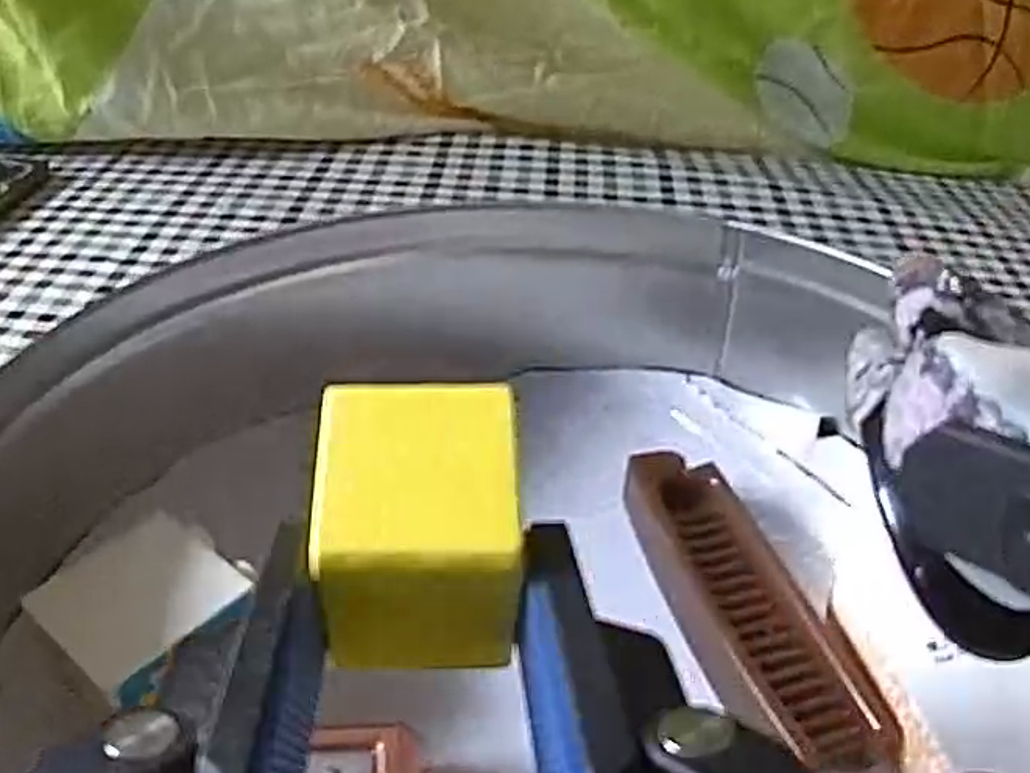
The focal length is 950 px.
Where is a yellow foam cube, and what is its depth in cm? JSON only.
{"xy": [413, 518], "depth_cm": 10.8}
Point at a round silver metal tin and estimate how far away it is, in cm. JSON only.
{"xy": [292, 259], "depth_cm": 25.9}
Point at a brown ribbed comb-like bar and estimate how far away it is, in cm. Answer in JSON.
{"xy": [764, 617], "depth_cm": 19.5}
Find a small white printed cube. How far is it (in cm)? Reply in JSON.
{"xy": [134, 594], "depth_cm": 17.6}
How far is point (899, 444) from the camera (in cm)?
12.6
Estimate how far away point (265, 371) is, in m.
0.27
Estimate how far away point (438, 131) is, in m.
0.49
